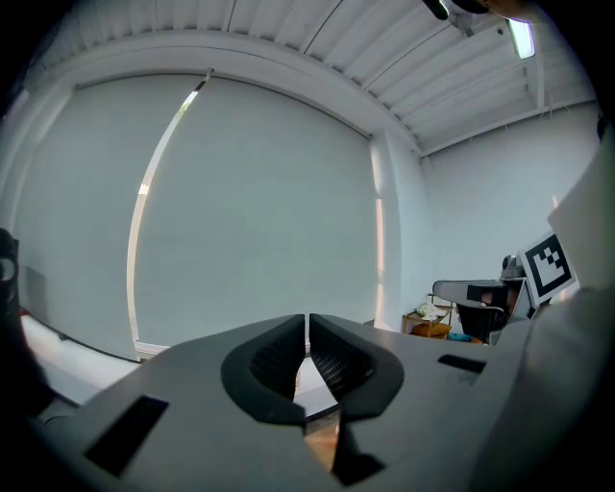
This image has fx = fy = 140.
[request] distance the spot at (389, 195) and the spot at (240, 117)
Use m. Digits only.
[reply] 1.61
[request] the depth at the spot at (240, 117)? Use m. Digits only.
[reply] 0.87
[request] Could you check which is nearer to the camera, the spot at (258, 258) or the spot at (369, 121)?
[reply] spot at (258, 258)
[request] For this image, determine the depth of the spot at (389, 195). Use m. Digits only.
[reply] 1.44
[request] What distance separates the spot at (240, 140) from the camera? Use m. Digits only.
[reply] 0.87
[request] Distance between the spot at (240, 140) and the spot at (392, 325) please
Use m. Digits only.
[reply] 2.09
[request] The spot at (409, 218): more than 0.6 m from the lens or not? Reply YES or NO.
[reply] YES
[request] What is the depth value of the spot at (392, 325)? Use m. Digits only.
[reply] 1.23
